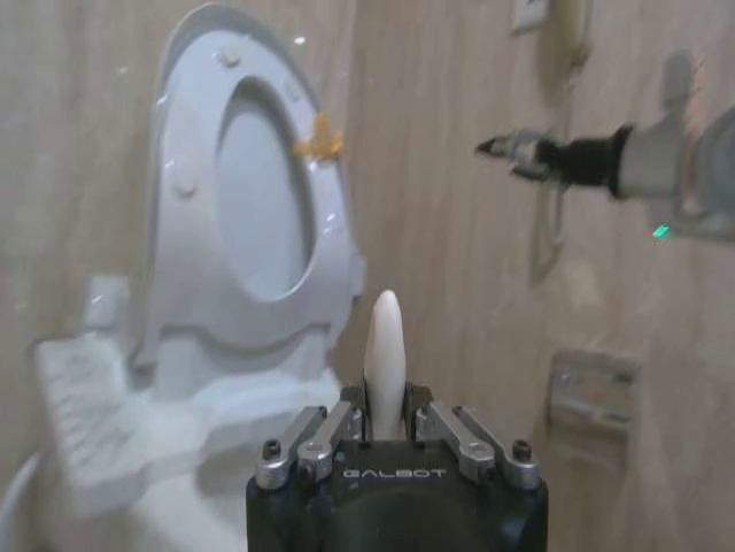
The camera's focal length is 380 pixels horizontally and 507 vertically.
> Which has the larger depth value, pixel 93,420 or pixel 536,251?
pixel 536,251
> Determine whether pixel 21,61 is located at a distance greater than 110 cm from the camera. (Y/N)
N
> Is it the case that pixel 294,185 is closer to the camera than pixel 422,360? (Y/N)
Y
